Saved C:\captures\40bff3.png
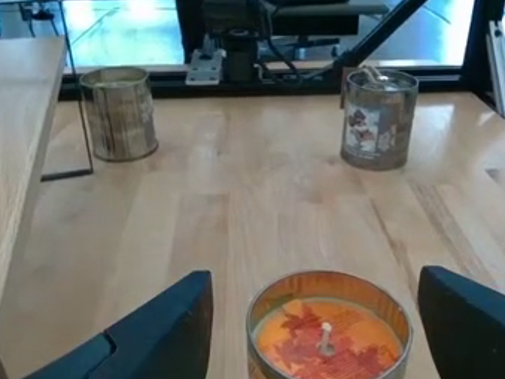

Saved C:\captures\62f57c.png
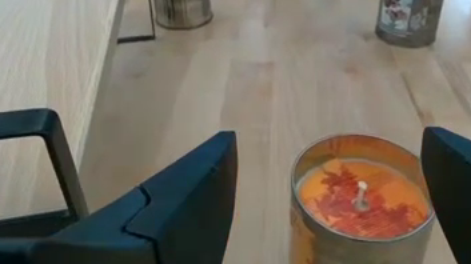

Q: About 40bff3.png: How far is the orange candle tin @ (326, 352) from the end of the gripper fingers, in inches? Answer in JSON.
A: {"estimate_in": 5.2}
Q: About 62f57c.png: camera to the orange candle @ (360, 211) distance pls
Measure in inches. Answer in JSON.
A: {"estimate_in": 9.0}
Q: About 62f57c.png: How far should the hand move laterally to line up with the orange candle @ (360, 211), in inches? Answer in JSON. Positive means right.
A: {"right_in": 1.1}
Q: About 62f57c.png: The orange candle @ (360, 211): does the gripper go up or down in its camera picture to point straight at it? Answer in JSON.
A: {"estimate": "down"}
